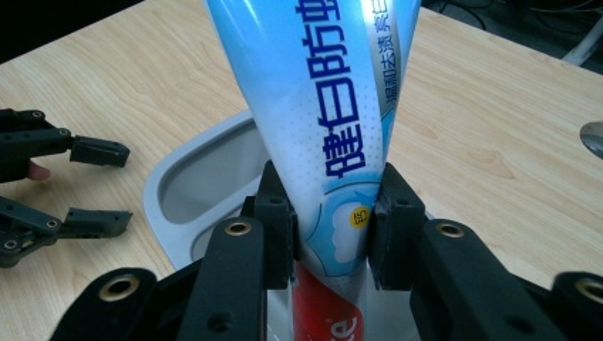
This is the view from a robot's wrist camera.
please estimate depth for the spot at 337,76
6.1 centimeters or so.

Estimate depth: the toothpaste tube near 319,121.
Estimated at 6.3 centimeters.

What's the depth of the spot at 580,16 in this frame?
I'd estimate 141.1 centimeters.

